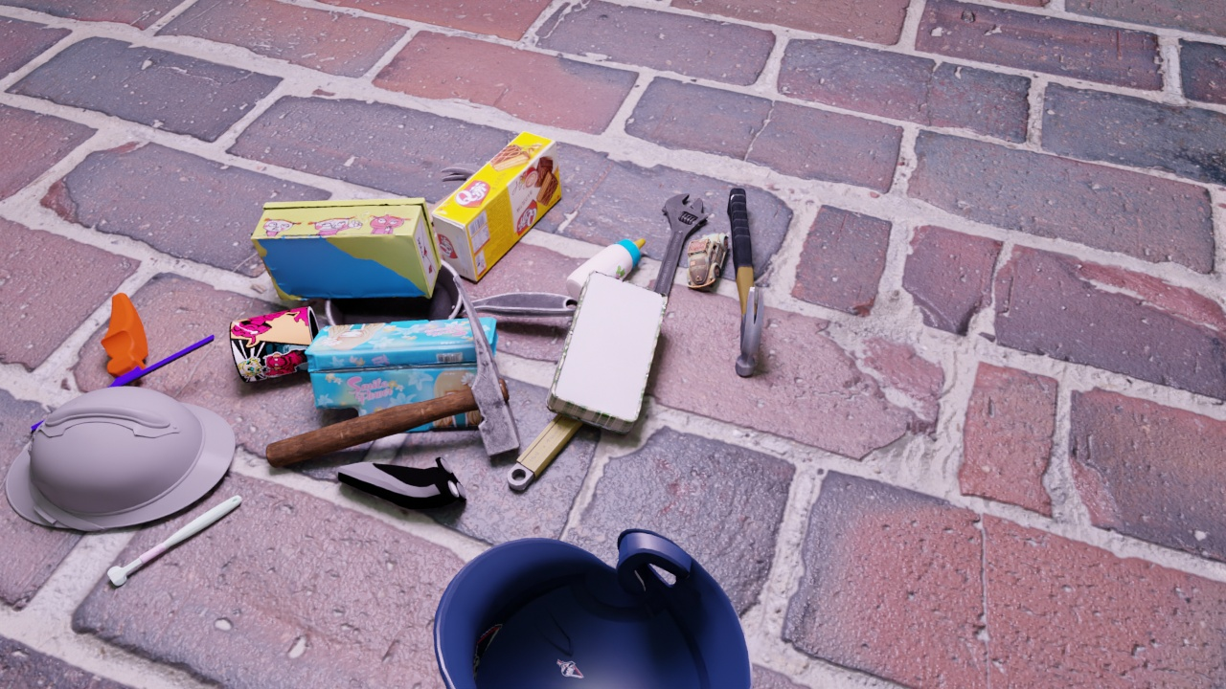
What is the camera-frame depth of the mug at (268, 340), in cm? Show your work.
Opposite edges: (231, 349), (318, 331)
True span parallel to the image plane ≈ 11.7 cm
Span in pixels = √((318 - 231)² + (349 - 331)²) = 89 px
Focal length ≈ 880 px
Distance from the camera = focal length · true span / span in pixels = 880 · 11.7 / 89 = 115.7 cm
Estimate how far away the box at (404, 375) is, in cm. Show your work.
Opposite edges: (310, 381), (476, 371)
True span parallel to the image plane ≈ 21.1 cm
Span in pixels = √((476 - 310)² + (381 - 371)²) = 166 px
Distance from the camera = focal length · true span / span in pixels = 880 · 21.1 / 166 = 111.9 cm
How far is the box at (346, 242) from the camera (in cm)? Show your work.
Opposite edges: (256, 252), (437, 246)
True span parallel to the image plane ≈ 24.3 cm
Span in pixels = √((437 - 256)² + (252 - 246)²) = 181 px
Distance from the camera = focal length · true span / span in pixels = 880 · 24.3 / 181 = 118.1 cm
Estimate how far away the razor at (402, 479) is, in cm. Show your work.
Opposite edges: (340, 481), (454, 473)
True span parallel to the image plane ≈ 13.3 cm
Span in pixels = √((454 - 340)² + (481 - 473)²) = 114 px
Distance from the camera = focal length · true span / span in pixels = 880 · 13.3 / 114 = 102.7 cm
